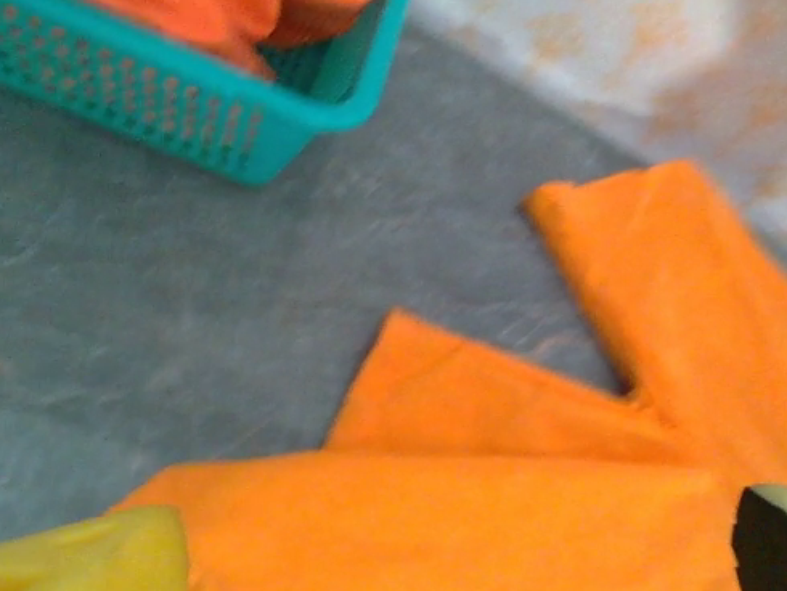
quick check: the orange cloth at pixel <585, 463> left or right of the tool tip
right

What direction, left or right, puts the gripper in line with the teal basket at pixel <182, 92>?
left

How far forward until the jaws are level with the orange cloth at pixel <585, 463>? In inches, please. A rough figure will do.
9 inches

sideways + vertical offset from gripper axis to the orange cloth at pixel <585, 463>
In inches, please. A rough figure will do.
right: 3 inches / down: 7 inches

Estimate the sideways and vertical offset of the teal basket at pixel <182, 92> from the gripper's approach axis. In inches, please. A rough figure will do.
left: 5 inches / up: 1 inch

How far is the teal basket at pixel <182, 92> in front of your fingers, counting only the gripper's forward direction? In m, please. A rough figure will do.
0.25 meters

